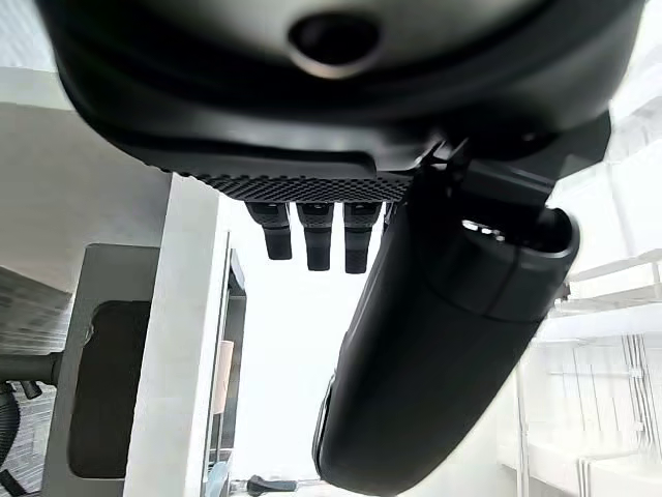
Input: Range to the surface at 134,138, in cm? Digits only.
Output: 6.0
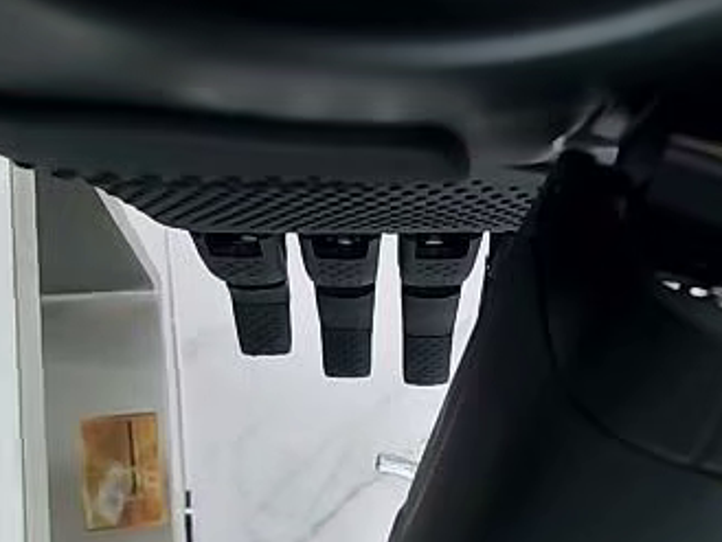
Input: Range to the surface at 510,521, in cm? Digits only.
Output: 6.6
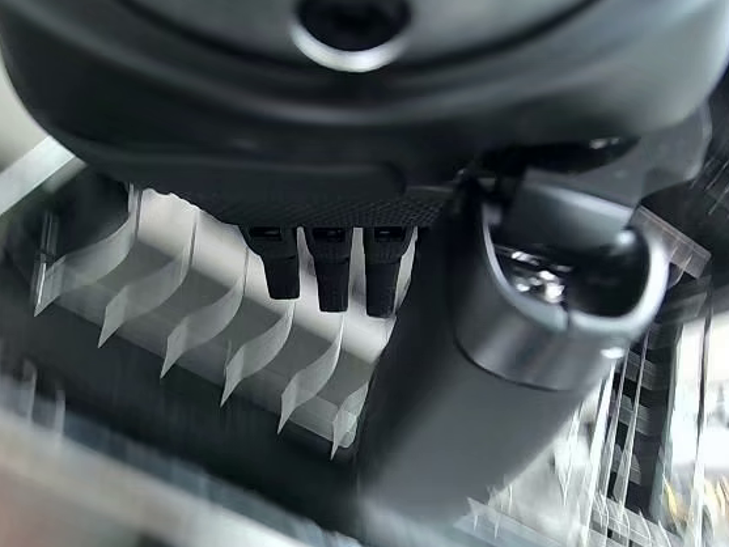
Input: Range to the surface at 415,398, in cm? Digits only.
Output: 7.1
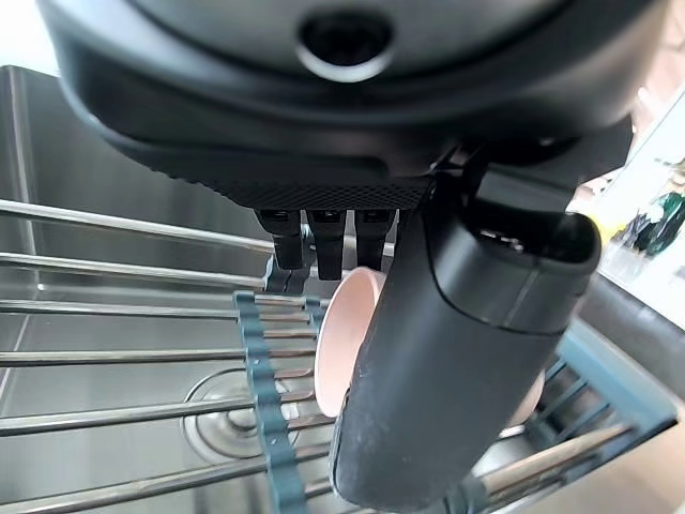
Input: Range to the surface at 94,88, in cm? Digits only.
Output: 4.8
